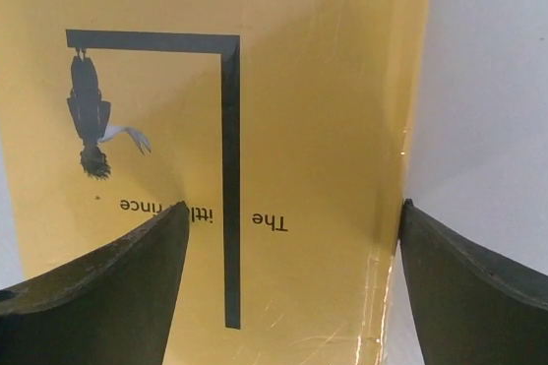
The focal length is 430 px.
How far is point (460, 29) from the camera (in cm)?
13.3
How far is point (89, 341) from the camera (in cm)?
7.7
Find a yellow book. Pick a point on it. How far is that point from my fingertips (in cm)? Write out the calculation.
Where the fingertips would meet: pixel (293, 214), depth ≈ 14.9 cm
Yellow book: pixel (206, 52), depth ≈ 13.8 cm
Forward = object depth − fingertip depth = 13.8 − 14.9 = -1.1 cm
Right of the fingertips ≈ -2.8 cm
Down from the fingertips ≈ -5.4 cm
Distance = √(forward² + right² + down²) = √((-1.1)² + (-2.8)² + (-5.4)²) = 6.2 cm
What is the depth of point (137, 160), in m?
0.153
